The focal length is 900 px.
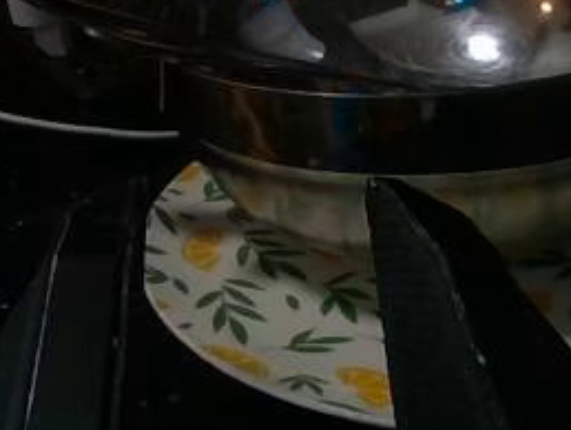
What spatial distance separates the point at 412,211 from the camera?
4.09 inches

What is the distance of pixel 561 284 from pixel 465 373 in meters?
0.186

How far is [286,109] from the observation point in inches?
8.61

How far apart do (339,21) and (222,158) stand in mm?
90

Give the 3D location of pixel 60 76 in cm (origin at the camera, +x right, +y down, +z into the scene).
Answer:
(-10.0, -6.2, 39.2)

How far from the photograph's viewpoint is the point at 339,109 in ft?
0.696

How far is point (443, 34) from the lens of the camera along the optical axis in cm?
29.9

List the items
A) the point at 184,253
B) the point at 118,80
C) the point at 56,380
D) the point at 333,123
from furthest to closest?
the point at 118,80
the point at 184,253
the point at 333,123
the point at 56,380

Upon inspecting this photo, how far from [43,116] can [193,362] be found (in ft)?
0.652

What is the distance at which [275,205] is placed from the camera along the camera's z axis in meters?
0.244

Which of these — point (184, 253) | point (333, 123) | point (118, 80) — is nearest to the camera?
point (333, 123)

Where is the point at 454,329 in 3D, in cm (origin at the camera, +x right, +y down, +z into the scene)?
(1.5, 1.0, 8.6)

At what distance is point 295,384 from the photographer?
0.745ft

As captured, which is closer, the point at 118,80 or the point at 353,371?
the point at 353,371

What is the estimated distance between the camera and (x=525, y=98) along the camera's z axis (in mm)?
207

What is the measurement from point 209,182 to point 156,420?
113mm

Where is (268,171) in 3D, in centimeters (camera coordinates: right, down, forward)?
(-0.4, -1.1, 23.4)

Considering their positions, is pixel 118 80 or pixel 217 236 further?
pixel 118 80

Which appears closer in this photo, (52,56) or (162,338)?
(162,338)

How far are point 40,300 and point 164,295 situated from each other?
0.598ft

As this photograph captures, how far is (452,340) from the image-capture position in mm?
86

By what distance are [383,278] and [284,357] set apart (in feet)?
0.435

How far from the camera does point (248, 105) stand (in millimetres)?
225
